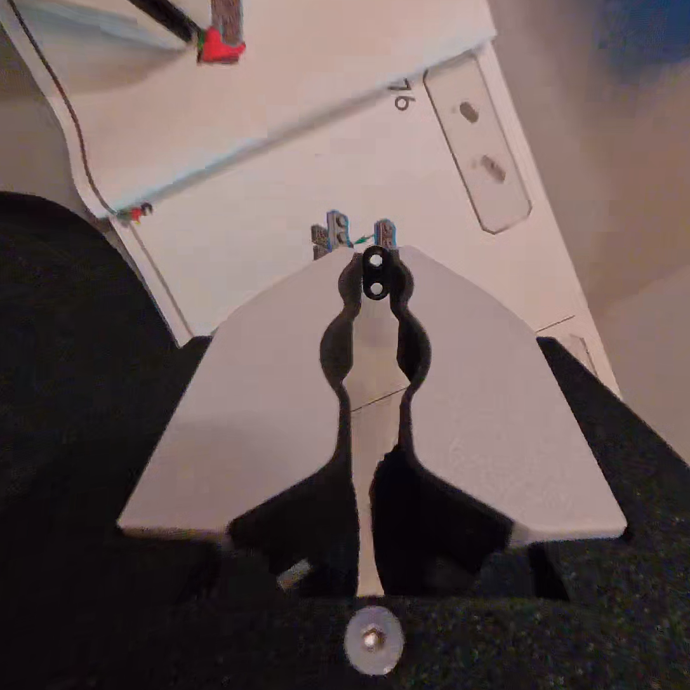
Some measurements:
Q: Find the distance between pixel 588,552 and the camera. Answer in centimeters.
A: 6.2
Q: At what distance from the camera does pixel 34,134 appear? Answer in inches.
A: 6.1
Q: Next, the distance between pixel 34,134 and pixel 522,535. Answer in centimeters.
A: 17.1
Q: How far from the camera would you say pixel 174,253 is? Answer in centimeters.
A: 16.3
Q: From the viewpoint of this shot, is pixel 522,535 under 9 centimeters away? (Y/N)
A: Y
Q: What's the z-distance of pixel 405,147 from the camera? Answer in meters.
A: 0.150
